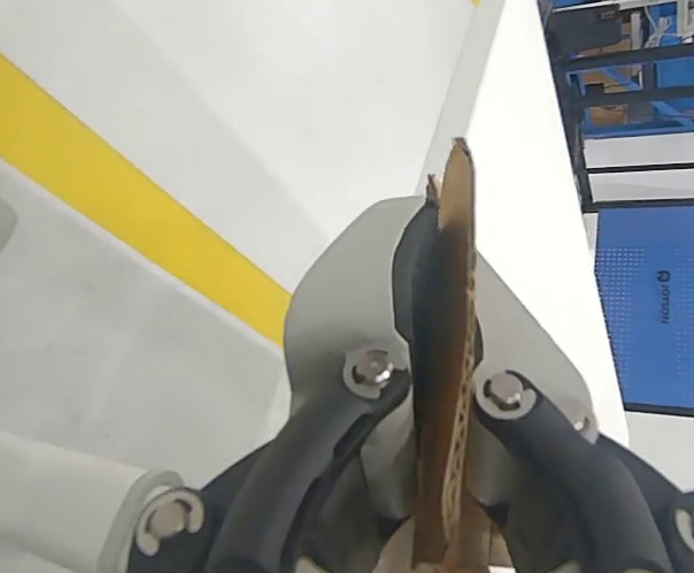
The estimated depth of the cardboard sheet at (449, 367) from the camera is 0.102 m.
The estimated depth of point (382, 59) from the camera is 1.361 m.
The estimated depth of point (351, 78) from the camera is 1.250 m.
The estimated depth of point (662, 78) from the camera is 2.552 m.
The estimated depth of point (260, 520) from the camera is 0.070 m.
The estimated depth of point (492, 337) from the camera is 0.101 m.
